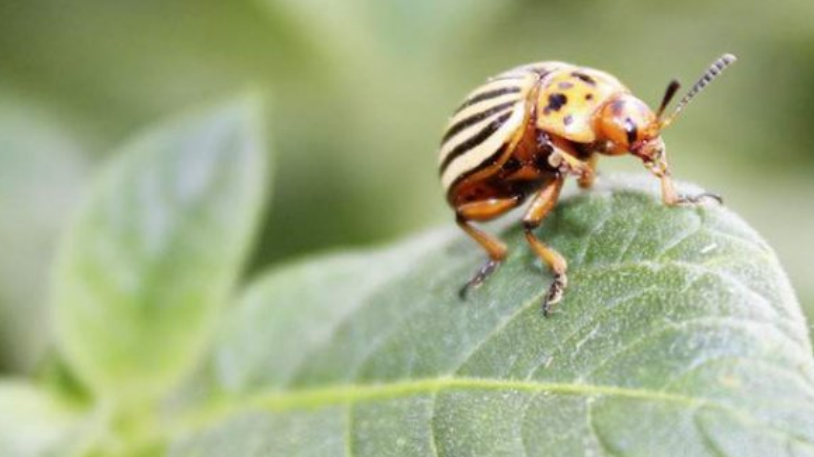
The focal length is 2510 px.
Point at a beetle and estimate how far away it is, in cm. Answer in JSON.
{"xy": [549, 150], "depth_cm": 9.3}
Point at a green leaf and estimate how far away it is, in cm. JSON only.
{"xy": [486, 446], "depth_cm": 7.6}
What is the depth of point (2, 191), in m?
0.11
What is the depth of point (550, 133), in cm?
9.3
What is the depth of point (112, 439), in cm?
8.8
